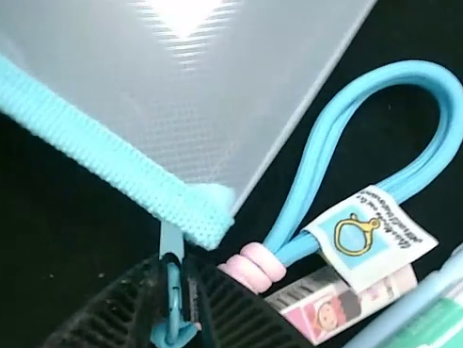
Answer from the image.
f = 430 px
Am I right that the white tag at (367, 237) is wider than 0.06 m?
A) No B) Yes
A)
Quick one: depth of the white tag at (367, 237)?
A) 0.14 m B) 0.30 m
A)
